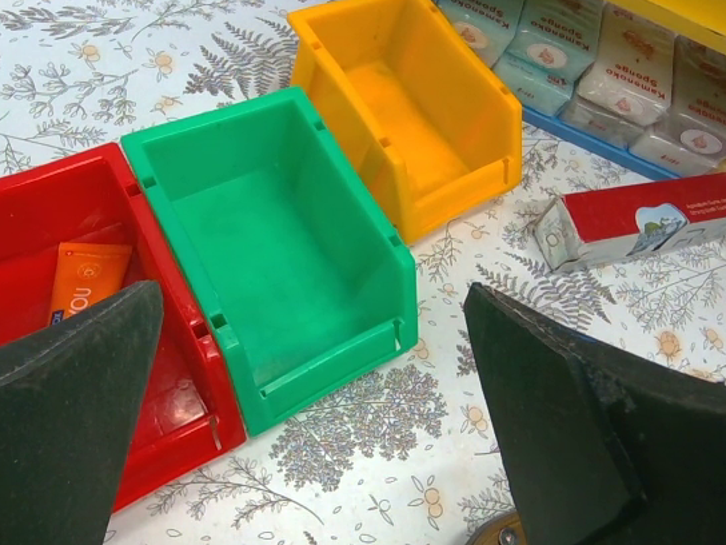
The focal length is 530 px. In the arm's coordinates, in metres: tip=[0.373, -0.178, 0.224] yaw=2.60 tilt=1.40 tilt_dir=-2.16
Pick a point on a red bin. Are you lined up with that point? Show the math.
Red bin: pixel (10, 262)
Where the gripper would land if lowered vertically: (253, 402)
Error right in the image ≈ -0.155 m
Error up in the image ≈ 0.087 m
Image right, in the arm's axes = (cos(yaw), sin(yaw)) = (cos(2.60), sin(2.60)) = (-0.857, 0.516)
Image up, in the arm's axes = (-sin(yaw), cos(yaw)) = (-0.516, -0.857)
Move = error right · image right + error up · image up = -0.155 · (-0.857, 0.516) + 0.087 · (-0.516, -0.857) = (0.088, -0.155) m
New position = tip + move = (0.373, -0.178) + (0.088, -0.155) = (0.461, -0.333) m
Length of the move = √(0.088² + (-0.155)²) = 0.178 m
Lined up (within 0.02 m)? 0.178 ≥ 0.02, so no
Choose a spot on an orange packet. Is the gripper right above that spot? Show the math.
Orange packet: pixel (87, 282)
Where the gripper would land if lowered vertically: (253, 402)
Error right in the image ≈ -0.103 m
Error up in the image ≈ 0.073 m
Image right, in the arm's axes = (cos(yaw), sin(yaw)) = (cos(2.60), sin(2.60)) = (-0.857, 0.516)
Image up, in the arm's axes = (-sin(yaw), cos(yaw)) = (-0.516, -0.857)
Move = error right · image right + error up · image up = -0.103 · (-0.857, 0.516) + 0.073 · (-0.516, -0.857) = (0.051, -0.116) m
New position = tip + move = (0.373, -0.178) + (0.051, -0.116) = (0.424, -0.294) m
Length of the move = √(0.051² + (-0.116)²) = 0.127 m
Lined up (within 0.02 m)? 0.127 ≥ 0.02, so no
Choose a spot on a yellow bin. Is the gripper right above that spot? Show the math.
Yellow bin: pixel (410, 108)
Where the gripper would land if lowered vertically: (253, 402)
Error right in the image ≈ 0.124 m
Error up in the image ≈ 0.260 m
Image right, in the arm's axes = (cos(yaw), sin(yaw)) = (cos(2.60), sin(2.60)) = (-0.857, 0.516)
Image up, in the arm's axes = (-sin(yaw), cos(yaw)) = (-0.516, -0.857)
Move = error right · image right + error up · image up = 0.124 · (-0.857, 0.516) + 0.260 · (-0.516, -0.857) = (-0.240, -0.159) m
New position = tip + move = (0.373, -0.178) + (-0.240, -0.159) = (0.133, -0.337) m
Length of the move = √((-0.240)² + (-0.159)²) = 0.288 m
Lined up (within 0.02 m)? 0.288 ≥ 0.02, so no
